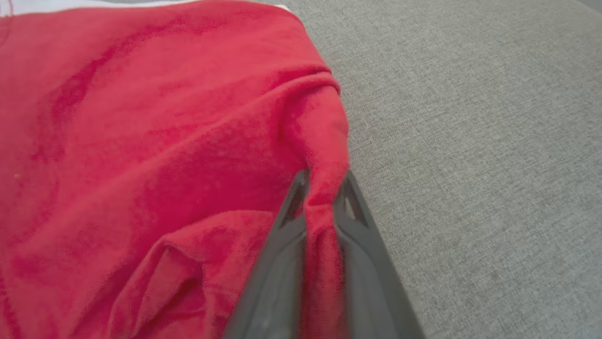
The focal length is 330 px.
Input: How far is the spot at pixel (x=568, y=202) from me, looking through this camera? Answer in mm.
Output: The camera is 126 mm from the spot at pixel (x=568, y=202).
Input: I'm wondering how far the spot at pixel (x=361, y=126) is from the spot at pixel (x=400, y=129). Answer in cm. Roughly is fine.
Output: They're about 2 cm apart.
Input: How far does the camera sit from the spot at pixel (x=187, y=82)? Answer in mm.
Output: Close to 137 mm.
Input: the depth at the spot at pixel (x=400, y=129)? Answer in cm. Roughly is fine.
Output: Looks like 16 cm.
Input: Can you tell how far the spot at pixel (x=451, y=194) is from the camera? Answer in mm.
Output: 138 mm or so.
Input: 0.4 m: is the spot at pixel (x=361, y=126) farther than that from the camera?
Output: No.
